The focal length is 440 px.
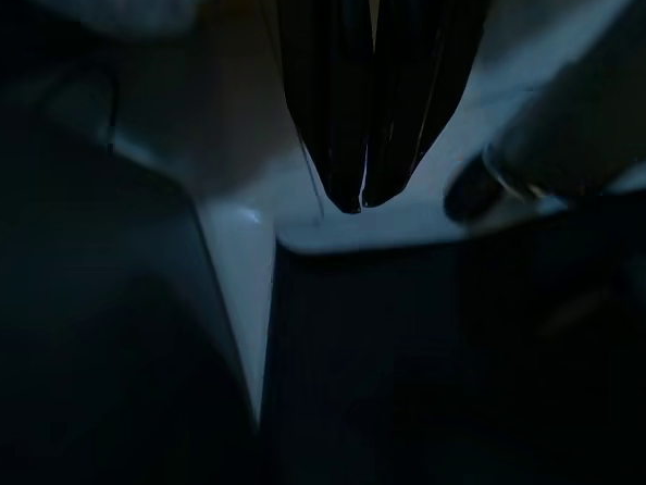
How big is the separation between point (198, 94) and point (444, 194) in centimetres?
49.5

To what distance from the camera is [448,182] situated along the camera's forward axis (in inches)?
24.80

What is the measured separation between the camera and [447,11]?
68 millimetres

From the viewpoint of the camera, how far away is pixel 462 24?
7.0 cm

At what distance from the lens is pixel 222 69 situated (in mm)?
821

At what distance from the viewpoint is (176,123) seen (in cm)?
81.8

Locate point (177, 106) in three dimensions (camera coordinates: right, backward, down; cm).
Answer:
(-27.1, -82.0, -25.4)

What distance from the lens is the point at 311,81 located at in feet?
0.26

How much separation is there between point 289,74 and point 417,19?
0.02 m

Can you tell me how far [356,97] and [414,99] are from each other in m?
0.01

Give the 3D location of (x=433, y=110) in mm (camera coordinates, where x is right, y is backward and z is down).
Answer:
(20, -79, -24)

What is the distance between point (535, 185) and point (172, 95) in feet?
2.17

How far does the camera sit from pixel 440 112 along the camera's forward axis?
0.262ft

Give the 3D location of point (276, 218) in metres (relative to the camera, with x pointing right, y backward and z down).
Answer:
(-0.077, -0.739, -0.041)

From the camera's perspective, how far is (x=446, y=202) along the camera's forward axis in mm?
629

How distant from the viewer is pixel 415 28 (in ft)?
0.22
